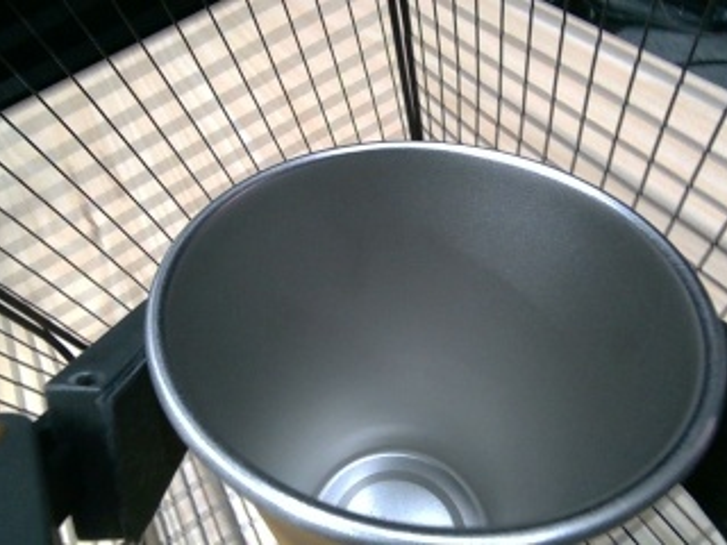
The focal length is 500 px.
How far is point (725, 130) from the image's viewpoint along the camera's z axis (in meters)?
0.253

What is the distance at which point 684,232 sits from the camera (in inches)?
8.93

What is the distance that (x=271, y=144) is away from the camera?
318mm

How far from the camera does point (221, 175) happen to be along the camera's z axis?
0.310 meters
